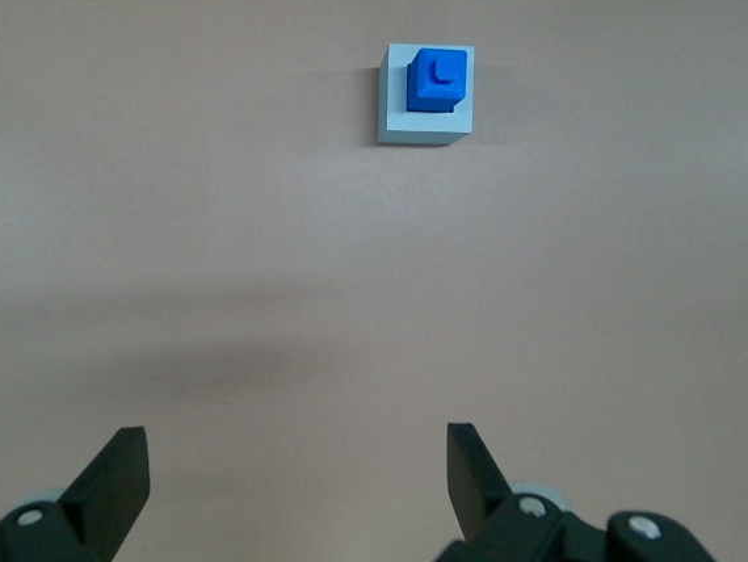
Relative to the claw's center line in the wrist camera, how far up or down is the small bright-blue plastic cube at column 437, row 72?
up by 17.4 centimeters

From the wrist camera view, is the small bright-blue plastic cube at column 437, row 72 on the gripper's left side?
no

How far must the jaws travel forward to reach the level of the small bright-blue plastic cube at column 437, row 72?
33.8 centimeters

